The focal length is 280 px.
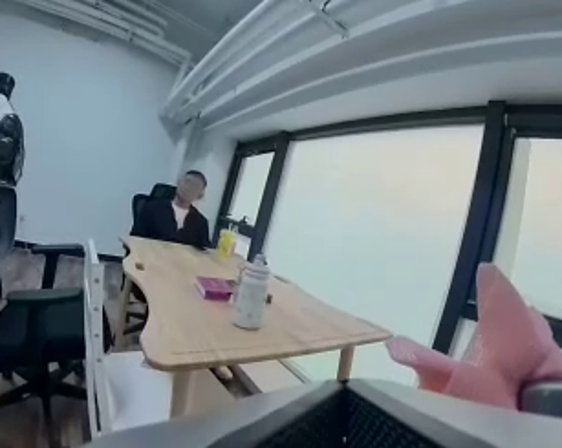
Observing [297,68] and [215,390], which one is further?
[297,68]

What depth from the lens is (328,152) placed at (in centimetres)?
189.2

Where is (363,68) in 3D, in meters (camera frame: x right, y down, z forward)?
(0.403, -0.825, 1.301)

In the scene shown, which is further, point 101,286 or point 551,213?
point 551,213

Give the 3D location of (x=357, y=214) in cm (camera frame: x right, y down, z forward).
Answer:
(44.3, -5.5, 155.4)

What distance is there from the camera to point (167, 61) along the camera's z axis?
3.386 metres

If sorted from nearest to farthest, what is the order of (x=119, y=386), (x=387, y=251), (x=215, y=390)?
(x=119, y=386) < (x=215, y=390) < (x=387, y=251)

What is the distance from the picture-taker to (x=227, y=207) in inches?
116.95

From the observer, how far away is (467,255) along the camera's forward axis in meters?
0.916

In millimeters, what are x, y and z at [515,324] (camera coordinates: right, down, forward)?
(127, 56, 112)

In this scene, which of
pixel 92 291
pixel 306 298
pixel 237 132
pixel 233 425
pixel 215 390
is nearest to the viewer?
pixel 233 425

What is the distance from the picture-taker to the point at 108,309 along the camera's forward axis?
211.0cm

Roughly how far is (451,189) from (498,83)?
0.510 metres

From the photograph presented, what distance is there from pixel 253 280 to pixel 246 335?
0.449ft

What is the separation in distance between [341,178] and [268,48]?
914mm

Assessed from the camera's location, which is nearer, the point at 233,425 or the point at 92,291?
the point at 233,425

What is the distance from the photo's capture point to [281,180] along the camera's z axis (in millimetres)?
2265

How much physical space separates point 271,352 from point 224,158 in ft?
8.659

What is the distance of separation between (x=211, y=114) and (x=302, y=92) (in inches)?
63.93

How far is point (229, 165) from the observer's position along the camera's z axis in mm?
3005

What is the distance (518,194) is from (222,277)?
1296mm

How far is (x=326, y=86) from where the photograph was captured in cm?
152.2

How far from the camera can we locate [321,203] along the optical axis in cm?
184.1
